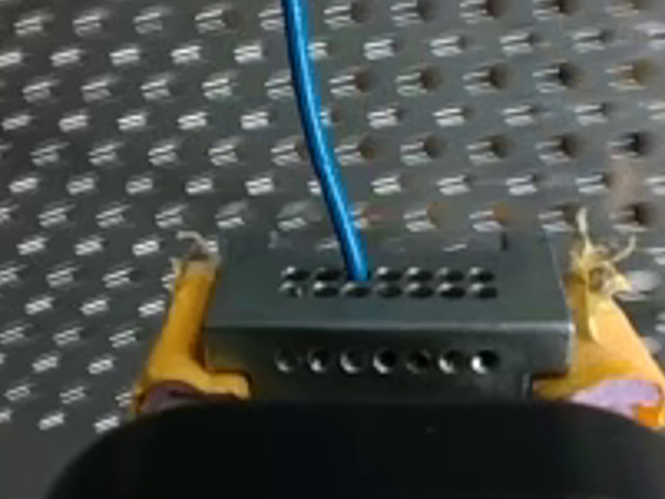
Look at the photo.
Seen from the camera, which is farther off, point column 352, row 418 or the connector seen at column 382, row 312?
connector seen at column 382, row 312

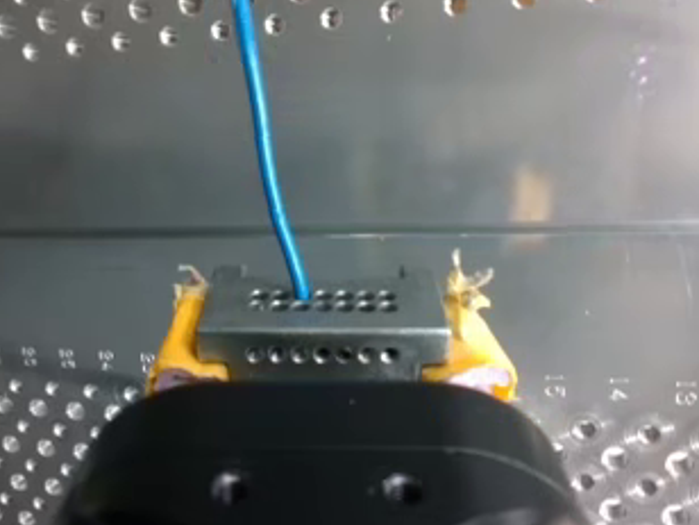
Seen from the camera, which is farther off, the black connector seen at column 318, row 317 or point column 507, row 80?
point column 507, row 80

